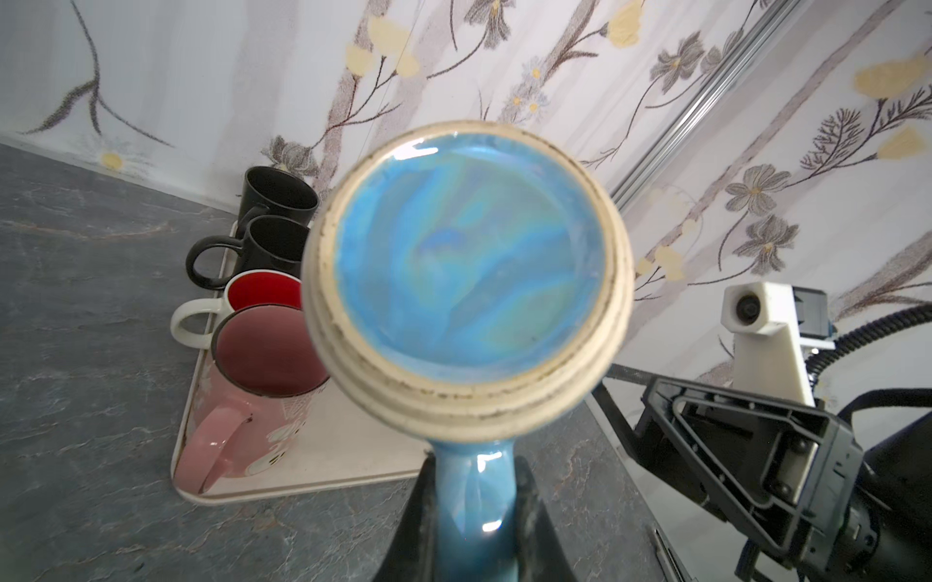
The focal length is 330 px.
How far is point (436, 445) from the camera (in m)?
0.072
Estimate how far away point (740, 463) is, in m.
0.172
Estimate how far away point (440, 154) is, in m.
0.094
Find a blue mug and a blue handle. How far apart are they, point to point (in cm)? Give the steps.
Blue mug: at (467, 267), depth ≈ 8.5 cm
Blue handle: at (477, 488), depth ≈ 7.2 cm
Offset across the image ≈ 4.6 cm
Depth offset = 8.5 - 7.2 = 1.3 cm
Total distance = √(offset across the image² + depth offset²) = √(4.6² + 1.3²) = 4.8 cm
